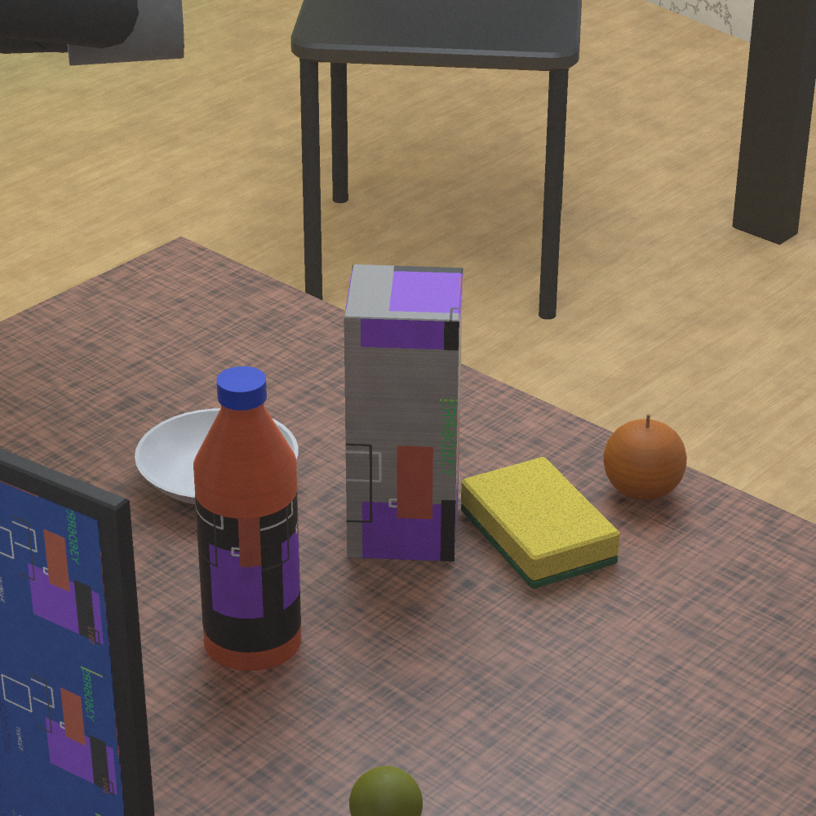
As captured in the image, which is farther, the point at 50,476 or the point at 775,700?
the point at 775,700

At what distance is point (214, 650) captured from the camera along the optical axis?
1.358m

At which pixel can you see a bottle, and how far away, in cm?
[247, 530], 129.5 cm

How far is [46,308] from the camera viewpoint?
1.749 metres

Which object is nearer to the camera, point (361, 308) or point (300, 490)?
point (361, 308)

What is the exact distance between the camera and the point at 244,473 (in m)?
1.278

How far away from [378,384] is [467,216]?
234.6cm

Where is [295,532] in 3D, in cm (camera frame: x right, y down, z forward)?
(-7.1, 7.8, 132.4)

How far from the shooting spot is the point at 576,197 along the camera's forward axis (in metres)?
3.764

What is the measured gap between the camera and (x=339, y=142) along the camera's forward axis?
3678 millimetres

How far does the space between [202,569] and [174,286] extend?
1.640ft

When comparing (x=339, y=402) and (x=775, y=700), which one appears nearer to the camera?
(x=775, y=700)

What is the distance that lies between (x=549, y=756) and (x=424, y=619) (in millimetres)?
154

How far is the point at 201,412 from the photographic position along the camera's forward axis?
1.568 meters

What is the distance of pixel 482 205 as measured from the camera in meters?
3.738

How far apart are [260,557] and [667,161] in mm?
2702

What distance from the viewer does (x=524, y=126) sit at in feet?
13.182

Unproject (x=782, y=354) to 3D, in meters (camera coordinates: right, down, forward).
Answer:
(0.589, -0.084, 3.306)
